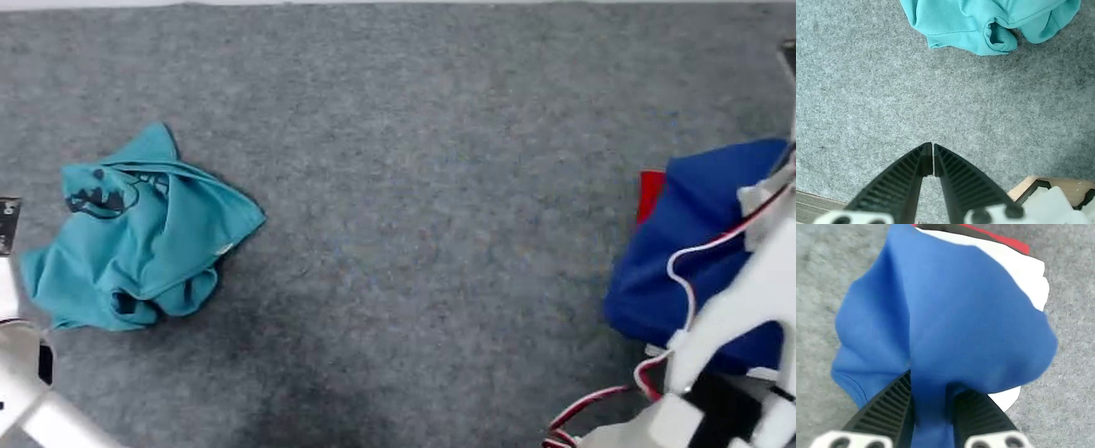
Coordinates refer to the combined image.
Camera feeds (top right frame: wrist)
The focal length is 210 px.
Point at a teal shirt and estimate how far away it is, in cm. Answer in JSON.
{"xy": [992, 20], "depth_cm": 17.7}
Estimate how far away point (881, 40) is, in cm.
24.8
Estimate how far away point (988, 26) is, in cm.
17.8
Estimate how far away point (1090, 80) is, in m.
0.20
